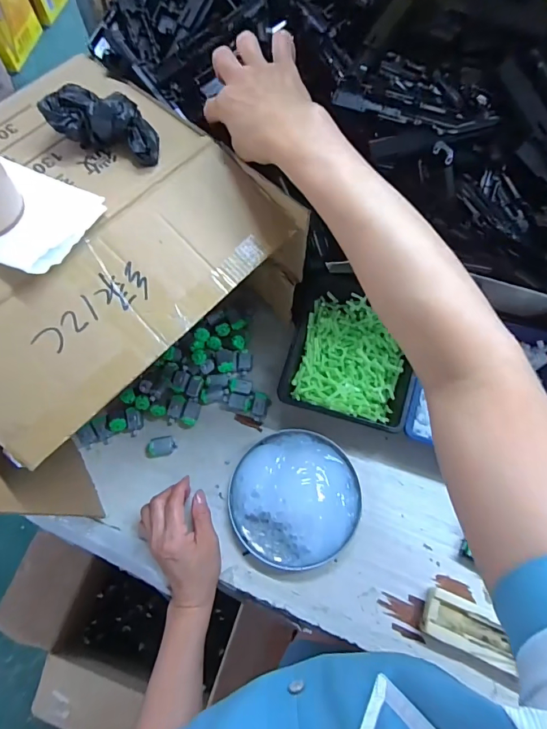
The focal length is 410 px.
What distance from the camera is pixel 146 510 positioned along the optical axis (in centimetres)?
43.1

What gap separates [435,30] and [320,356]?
35.3cm

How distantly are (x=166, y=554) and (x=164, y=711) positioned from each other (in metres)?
0.131

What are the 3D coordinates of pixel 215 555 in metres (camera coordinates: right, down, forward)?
(-0.059, 0.195, 0.415)

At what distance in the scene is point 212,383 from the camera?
0.509 metres

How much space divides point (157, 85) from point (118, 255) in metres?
0.193

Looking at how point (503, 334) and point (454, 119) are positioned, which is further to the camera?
point (454, 119)

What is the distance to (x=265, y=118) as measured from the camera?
0.297 meters

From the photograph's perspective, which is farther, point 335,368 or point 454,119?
point 335,368

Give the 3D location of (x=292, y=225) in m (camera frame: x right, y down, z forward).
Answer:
(0.017, -0.123, 0.359)

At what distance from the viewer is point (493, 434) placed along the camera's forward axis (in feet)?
0.731

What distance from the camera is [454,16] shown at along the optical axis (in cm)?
39.9

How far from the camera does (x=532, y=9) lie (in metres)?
0.391

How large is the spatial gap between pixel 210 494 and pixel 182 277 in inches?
10.31

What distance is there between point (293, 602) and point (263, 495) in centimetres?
11.3

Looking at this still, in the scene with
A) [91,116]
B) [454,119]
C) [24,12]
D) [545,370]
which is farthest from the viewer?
[24,12]

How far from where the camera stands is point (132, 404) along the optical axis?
48.8cm

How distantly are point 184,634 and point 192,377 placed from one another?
27.2 centimetres

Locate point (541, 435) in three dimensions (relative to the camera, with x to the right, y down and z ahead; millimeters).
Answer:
(142, 38, 214)

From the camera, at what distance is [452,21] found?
40.1 cm

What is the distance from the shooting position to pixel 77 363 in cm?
30.8

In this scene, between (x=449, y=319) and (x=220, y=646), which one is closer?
(x=449, y=319)

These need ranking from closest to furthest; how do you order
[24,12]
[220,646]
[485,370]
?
[485,370] → [220,646] → [24,12]
